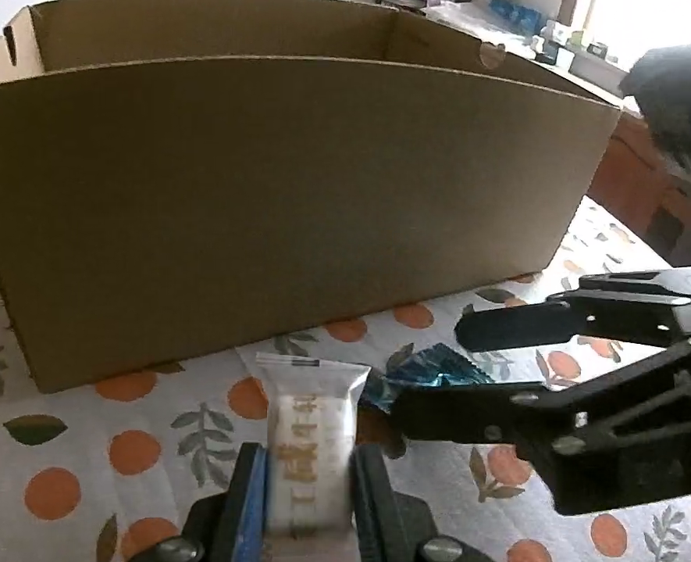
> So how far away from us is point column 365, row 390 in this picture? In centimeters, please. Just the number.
19.4
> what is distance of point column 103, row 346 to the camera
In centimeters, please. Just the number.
15.9
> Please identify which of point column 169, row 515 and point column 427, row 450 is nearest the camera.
point column 169, row 515
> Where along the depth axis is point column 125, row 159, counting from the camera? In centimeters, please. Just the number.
12.0
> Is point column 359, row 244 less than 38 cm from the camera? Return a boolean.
true
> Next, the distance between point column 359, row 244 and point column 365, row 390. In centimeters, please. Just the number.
6.0
